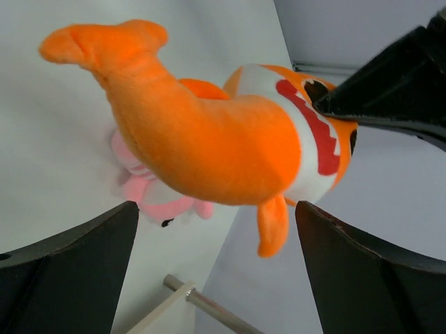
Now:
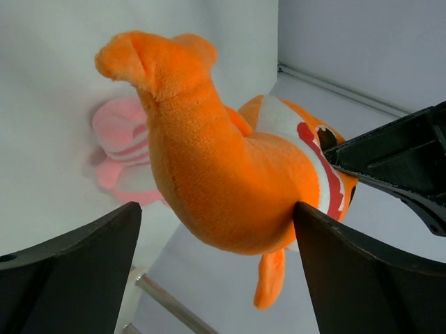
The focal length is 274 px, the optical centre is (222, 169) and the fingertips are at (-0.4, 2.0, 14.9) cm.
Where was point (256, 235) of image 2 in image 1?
[225, 178]
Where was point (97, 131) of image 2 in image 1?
[115, 149]
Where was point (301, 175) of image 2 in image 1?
[268, 122]
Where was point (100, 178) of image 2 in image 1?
[128, 195]
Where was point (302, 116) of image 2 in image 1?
[284, 74]
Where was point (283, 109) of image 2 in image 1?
[262, 72]
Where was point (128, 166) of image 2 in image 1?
[150, 180]
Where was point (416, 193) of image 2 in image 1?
[417, 120]
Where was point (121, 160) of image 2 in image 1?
[142, 174]
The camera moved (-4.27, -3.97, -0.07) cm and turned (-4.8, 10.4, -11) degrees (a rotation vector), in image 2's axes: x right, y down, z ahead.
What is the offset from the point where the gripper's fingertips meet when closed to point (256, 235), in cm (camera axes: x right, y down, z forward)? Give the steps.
In image 1: (225, 178)
Lens distortion: small
With the camera's turn undone = (225, 178) rotated by (4.8, -10.4, 11) degrees = (175, 151)
Disparity in y = 151 - 235 = -84 px
Pixels from centre = 151 - 169 = -18 px
Depth = (focal length * move down - pixels from centre * move ahead) / disparity = (274 * (-3.97) - (-18) * (-0.07)) / (-84) = (-1087.78 - 1.26) / (-84) = -1089.04 / (-84) = 13.0 cm
Right of the camera = (x - centre x) * depth / focal length = (256 - 222) * 13.0 / 274 = 1.6 cm
Down from the camera = (y - centre y) * depth / focal length = (235 - 169) * 13.0 / 274 = 3.1 cm
Offset = (right, down, depth) - fingertips = (1.6, 3.1, 13.0) - (-0.4, 2.0, 14.9) = (2.0, 1.1, -1.9) cm
Is that point where the fingertips would close? yes
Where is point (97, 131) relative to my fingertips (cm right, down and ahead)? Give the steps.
In image 1: (115, 149)
Lens distortion: small
With the camera's turn undone = (115, 149) rotated by (4.8, -10.4, 11) degrees = (60, 95)
Disparity in x = 60 - 97 = -37 px
Pixels from centre = 60 - 222 = -162 px
Depth = (focal length * move right - pixels from centre * move ahead) / disparity = (274 * (-4.27) - (-162) * (-0.07)) / (-37) = (-1169.98 - 11.34) / (-37) = -1181.32 / (-37) = 31.9 cm
Right of the camera: about -14.8 cm
Down from the camera: about -4.5 cm
Offset = (right, down, depth) - fingertips = (-14.8, -4.5, 31.9) - (-0.4, 2.0, 14.9) = (-14.4, -6.5, 17.0) cm
Is that point where the fingertips would close? no
